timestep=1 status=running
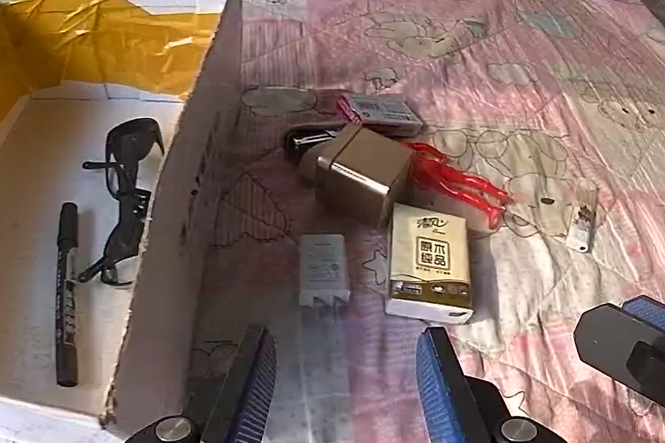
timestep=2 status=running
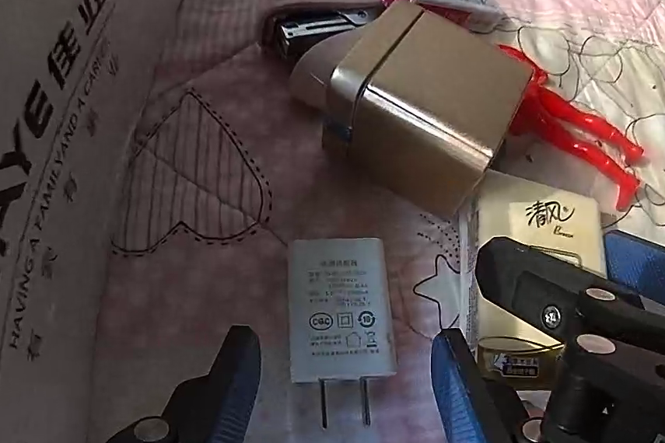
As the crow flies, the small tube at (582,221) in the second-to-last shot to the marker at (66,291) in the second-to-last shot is 393mm.
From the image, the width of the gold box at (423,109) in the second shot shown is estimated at 53mm.
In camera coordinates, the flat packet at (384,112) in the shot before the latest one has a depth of 387mm.
